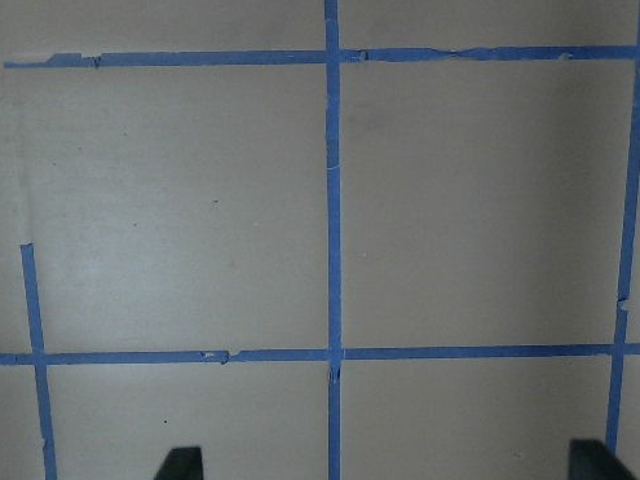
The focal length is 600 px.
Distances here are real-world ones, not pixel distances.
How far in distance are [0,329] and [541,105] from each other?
47.7 centimetres

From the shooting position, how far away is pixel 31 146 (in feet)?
1.568

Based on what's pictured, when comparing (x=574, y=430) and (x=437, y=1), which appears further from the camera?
(x=574, y=430)

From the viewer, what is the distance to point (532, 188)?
47.7cm

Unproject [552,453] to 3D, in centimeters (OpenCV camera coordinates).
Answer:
(20.6, 18.9, 52.6)

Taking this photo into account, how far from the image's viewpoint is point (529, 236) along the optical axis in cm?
48.6

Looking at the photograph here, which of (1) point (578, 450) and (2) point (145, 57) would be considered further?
(2) point (145, 57)

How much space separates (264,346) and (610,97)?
0.342 metres

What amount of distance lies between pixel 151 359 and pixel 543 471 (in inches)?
14.12

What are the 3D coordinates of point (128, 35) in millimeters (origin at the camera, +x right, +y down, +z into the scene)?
(-145, -155, 458)

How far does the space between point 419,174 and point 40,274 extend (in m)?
0.320

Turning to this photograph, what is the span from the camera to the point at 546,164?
47.3 centimetres

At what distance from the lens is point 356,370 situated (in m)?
0.513

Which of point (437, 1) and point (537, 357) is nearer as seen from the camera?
point (437, 1)

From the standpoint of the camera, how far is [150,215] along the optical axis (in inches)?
19.19

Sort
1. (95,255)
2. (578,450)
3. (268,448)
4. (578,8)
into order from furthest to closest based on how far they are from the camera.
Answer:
1. (268,448)
2. (95,255)
3. (578,8)
4. (578,450)

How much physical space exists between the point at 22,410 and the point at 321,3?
1.381 feet

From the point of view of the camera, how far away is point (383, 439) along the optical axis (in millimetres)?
526

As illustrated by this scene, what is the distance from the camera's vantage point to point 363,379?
1.688ft

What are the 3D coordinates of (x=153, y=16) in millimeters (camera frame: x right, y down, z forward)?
(-125, -168, 455)

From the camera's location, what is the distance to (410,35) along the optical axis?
45.4 cm

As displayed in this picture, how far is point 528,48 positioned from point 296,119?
18.5 centimetres

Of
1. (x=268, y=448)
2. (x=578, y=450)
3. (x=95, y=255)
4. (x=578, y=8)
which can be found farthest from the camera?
(x=268, y=448)
